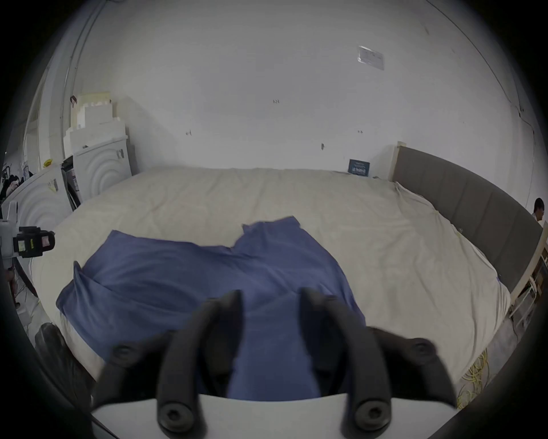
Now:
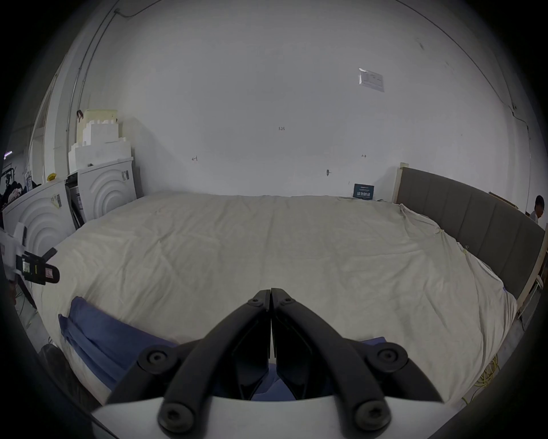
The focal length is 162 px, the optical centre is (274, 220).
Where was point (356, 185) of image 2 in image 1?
[351, 161]
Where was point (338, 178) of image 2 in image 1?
[333, 153]
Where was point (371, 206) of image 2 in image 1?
[365, 182]
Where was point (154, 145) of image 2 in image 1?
[148, 122]
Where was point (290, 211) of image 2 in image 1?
[282, 182]
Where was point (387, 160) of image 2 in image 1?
[384, 138]
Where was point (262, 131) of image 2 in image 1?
[257, 105]
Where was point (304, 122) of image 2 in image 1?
[299, 96]
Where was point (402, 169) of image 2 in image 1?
[399, 148]
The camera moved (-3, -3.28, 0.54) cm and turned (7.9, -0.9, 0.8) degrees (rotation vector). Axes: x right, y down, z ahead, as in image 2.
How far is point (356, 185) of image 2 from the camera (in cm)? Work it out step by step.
In image 1: (351, 161)
Lens distortion: too large to triangulate
Depth ≈ 111.1 cm
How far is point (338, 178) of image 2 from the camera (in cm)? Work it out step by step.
In image 1: (333, 153)
Lens distortion: too large to triangulate
Depth ≈ 110.0 cm
